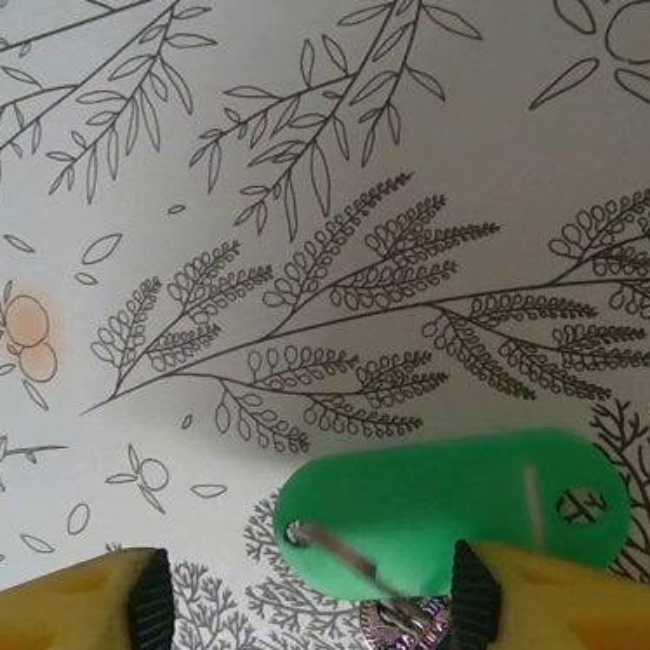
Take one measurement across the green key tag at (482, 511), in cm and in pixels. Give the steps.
True size ~ 5.0 cm
Edges: (277, 539), (626, 492)
Apparent size = sqrt((626 - 277)**2 + (539 - 492)**2) = 352 px
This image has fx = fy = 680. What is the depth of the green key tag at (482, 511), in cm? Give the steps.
Depth = focal length * true size / apparent size = 680 * 5.0 / 352 = 9.7 cm
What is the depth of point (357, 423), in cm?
10.3
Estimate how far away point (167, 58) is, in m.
0.107
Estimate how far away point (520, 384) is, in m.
0.093
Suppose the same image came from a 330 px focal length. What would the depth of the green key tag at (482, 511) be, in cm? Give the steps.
Depth = focal length * true size / apparent size = 330 * 5.0 / 352 = 4.7 cm
